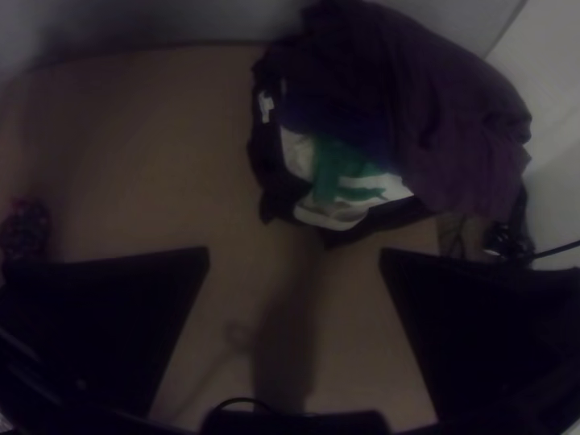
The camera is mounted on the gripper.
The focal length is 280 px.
> the depth at the point at x=78, y=160? Give it in inches.
~16in
> Checking: how far is the point at x=275, y=142 from my camera right now? Give it in inches.
~13in
> At what distance from the camera does the point at x=229, y=85 appear? Give it in inches.
~18in
> The point at x=82, y=242 to the point at x=189, y=208, how far? Give it in inches.
~8in
> If you measured straight from the point at x=91, y=210 to the point at x=78, y=160 with a ruler, what would you get? Give it in inches.
~4in
> Can you tell how far the point at x=189, y=208 is from the camera? Give it in inches.
~15in
> Check: the point at x=82, y=242 nearer than 9.6in to camera?
No
